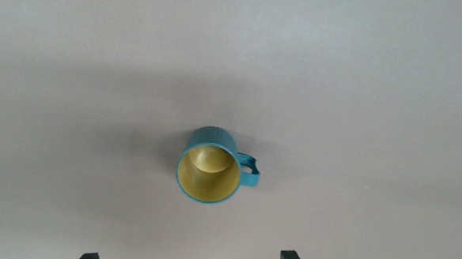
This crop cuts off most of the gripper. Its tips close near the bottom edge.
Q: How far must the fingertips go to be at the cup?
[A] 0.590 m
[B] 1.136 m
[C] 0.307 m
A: [C]
